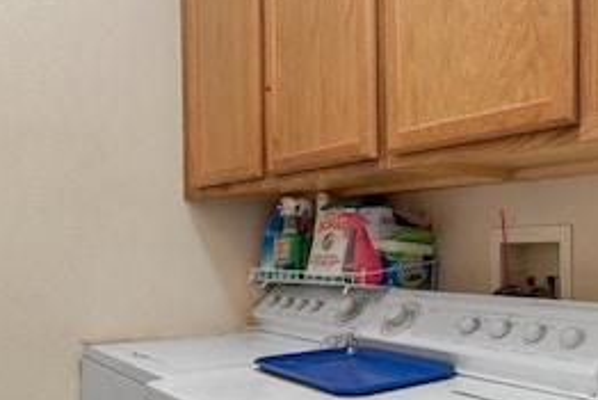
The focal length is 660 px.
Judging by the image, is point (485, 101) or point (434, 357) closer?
point (485, 101)

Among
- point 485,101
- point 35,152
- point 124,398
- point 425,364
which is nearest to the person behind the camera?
point 485,101

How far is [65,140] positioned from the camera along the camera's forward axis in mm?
2167

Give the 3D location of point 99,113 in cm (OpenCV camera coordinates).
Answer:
(-58, -25, 221)

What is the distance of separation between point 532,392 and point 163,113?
1551 millimetres

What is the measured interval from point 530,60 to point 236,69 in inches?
43.6

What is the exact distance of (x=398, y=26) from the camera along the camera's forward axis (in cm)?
138

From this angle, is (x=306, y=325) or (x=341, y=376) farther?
(x=306, y=325)

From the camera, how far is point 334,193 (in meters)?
2.12

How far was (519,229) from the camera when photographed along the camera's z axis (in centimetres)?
159

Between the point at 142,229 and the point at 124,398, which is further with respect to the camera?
the point at 142,229

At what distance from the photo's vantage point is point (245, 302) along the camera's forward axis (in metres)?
2.38

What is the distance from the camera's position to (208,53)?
7.17ft

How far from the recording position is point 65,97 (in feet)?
7.14

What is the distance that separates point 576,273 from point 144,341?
1.35 meters

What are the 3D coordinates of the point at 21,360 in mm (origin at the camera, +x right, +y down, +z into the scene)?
(-766, 465, 2058)

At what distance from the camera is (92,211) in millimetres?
2180

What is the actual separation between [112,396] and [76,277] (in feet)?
1.46

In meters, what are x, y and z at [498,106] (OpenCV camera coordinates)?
(0.36, -0.17, 1.14)

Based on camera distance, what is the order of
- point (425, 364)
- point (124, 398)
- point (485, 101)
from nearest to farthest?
point (485, 101)
point (425, 364)
point (124, 398)

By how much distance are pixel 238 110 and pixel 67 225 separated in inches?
24.5

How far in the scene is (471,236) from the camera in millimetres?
1756

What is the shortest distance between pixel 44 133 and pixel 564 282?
1545 millimetres
